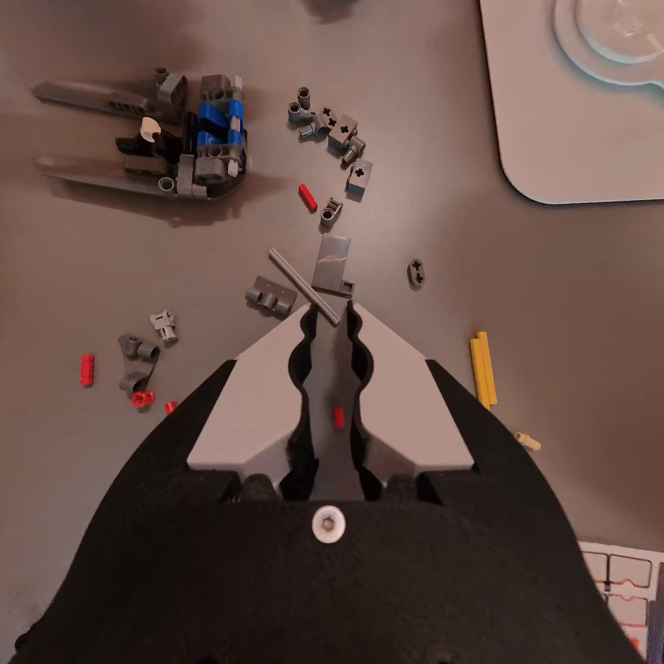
the grey-brown table at (431, 233) distance from lens - 0.164 m
point (462, 438) camera distance - 0.069 m
the red pin at (307, 196) depth - 0.159 m
distance the partly built Lego assembly at (186, 144) to point (58, 556) - 0.218 m
point (58, 556) distance to camera - 0.138 m
the partly built Lego assembly at (186, 144) depth from viewpoint - 0.147 m
the flat grey panel at (332, 264) distance from lens - 0.157 m
real distance the red pin at (307, 196) to the grey-brown table at (431, 233) - 0.075 m
